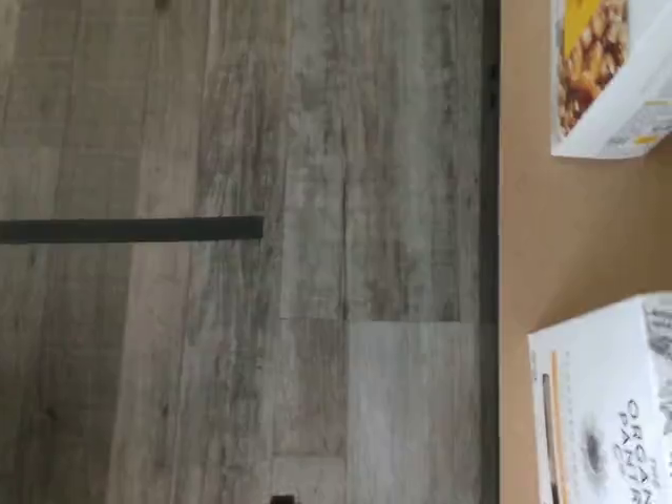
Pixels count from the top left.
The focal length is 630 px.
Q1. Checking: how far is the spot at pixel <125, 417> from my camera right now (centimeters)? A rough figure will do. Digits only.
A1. 47

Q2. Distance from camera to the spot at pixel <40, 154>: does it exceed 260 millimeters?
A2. Yes.

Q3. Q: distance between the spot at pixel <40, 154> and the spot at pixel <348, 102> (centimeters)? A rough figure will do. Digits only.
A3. 25

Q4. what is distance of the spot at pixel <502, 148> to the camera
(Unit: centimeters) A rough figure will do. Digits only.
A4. 42

